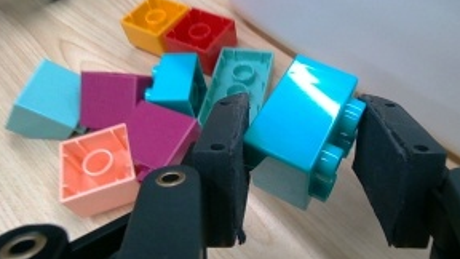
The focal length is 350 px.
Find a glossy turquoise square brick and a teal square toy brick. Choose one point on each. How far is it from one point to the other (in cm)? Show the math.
Glossy turquoise square brick: at (176, 91), depth ≈ 16.8 cm
Teal square toy brick: at (47, 107), depth ≈ 17.5 cm
Offset across the image ≈ 6.9 cm
Depth offset = 17.5 - 16.8 = 0.7 cm
Total distance = √(offset across the image² + depth offset²) = √(6.9² + 0.7²) = 6.9 cm
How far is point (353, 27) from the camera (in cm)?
15.9
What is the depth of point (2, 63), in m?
0.229
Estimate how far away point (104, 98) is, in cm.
17.6
